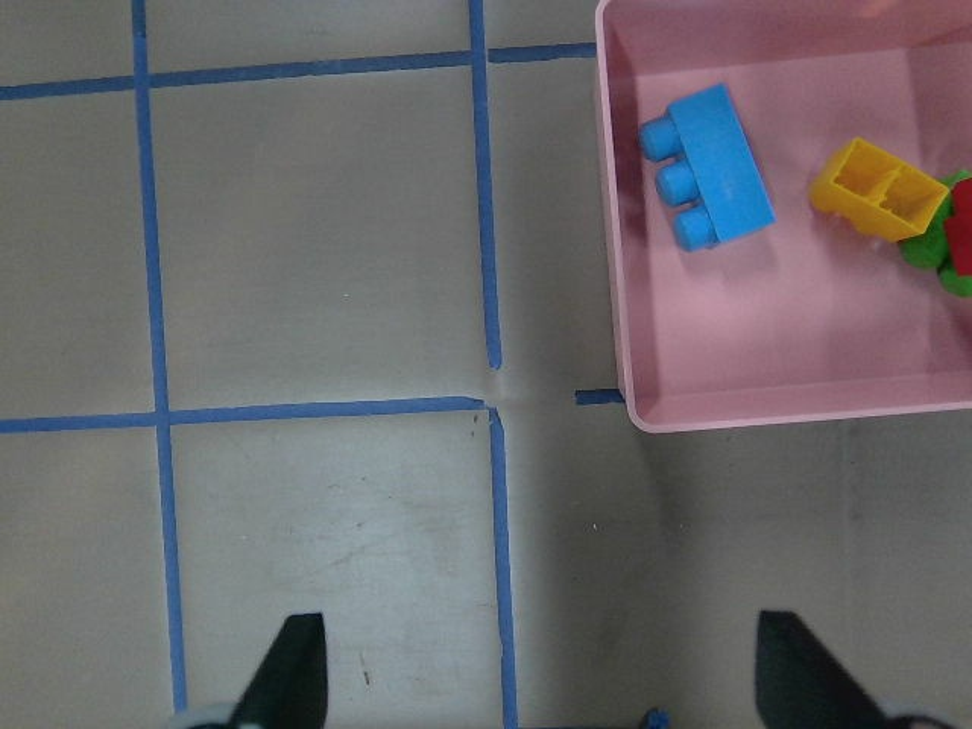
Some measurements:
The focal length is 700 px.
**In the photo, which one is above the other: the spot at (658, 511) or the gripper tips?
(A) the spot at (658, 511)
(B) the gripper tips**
(A)

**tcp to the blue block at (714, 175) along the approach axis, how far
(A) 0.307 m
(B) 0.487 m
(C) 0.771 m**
(A)

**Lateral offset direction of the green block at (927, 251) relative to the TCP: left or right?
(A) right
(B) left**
(A)

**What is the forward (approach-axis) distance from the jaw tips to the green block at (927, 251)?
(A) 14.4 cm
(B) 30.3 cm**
(B)

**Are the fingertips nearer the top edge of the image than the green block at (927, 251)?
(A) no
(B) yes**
(A)

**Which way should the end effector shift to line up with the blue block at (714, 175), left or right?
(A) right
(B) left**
(A)

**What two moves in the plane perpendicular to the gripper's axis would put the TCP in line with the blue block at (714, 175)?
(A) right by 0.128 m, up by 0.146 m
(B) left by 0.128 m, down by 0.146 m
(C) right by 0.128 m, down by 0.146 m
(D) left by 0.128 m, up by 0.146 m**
(A)

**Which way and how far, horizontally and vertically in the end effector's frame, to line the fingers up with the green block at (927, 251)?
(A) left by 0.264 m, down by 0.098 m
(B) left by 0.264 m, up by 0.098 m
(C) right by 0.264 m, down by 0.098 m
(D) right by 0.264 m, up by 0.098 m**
(D)

